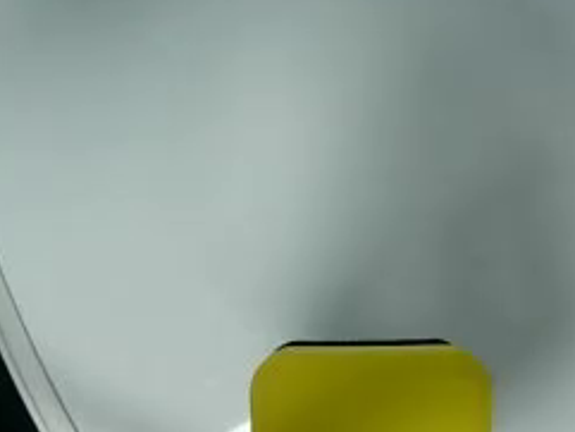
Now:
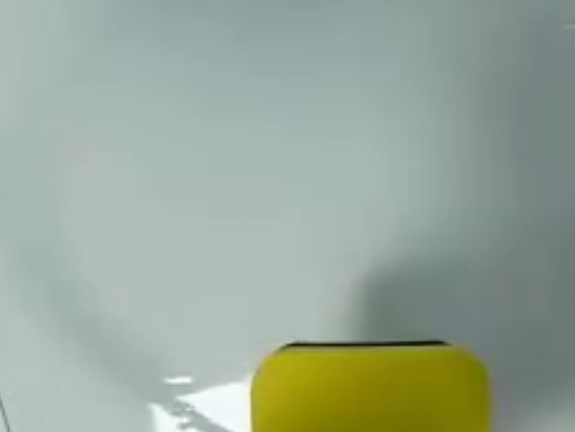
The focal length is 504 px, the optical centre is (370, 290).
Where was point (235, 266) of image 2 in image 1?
[336, 220]
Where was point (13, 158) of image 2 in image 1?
[40, 187]
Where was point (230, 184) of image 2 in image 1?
[306, 143]
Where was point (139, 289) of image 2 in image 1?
[236, 276]
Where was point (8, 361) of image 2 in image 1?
[91, 408]
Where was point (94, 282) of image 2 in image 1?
[179, 285]
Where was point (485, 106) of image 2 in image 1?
[518, 23]
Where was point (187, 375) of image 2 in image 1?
hidden
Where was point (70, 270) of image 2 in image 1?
[145, 281]
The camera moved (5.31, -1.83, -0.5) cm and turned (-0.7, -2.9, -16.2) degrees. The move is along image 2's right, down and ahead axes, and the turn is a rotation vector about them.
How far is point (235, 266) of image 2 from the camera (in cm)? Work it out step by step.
Same point in image 1: (336, 220)
Lens distortion: small
With the camera's turn undone = (336, 220) rotated by (0.7, 2.9, 16.2) degrees = (383, 211)
Shift in x = 383 − 235 = 148 px
Pixels from centre = 383 − 370 = 13 px
Depth = (focal length × move right − pixels from centre × move ahead) ÷ shift = (504 × 5.31 − 13 × (-0.5)) ÷ 148 = (2676.24 − (-6.5)) ÷ 148 = 2682.74 ÷ 148 = 18.1 cm
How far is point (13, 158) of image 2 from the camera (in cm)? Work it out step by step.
Same point in image 1: (40, 187)
Lens distortion: too large to triangulate
Depth ≈ 17.8 cm
